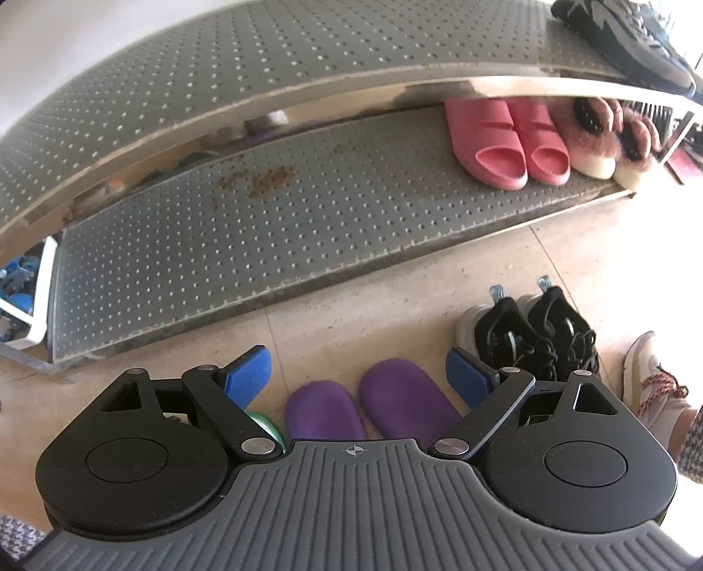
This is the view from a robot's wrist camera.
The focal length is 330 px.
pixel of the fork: Can't see any fork
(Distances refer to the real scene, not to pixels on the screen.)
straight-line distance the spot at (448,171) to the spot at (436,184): 1.5 inches
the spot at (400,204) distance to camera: 18.7 inches
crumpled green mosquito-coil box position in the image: Not in the image
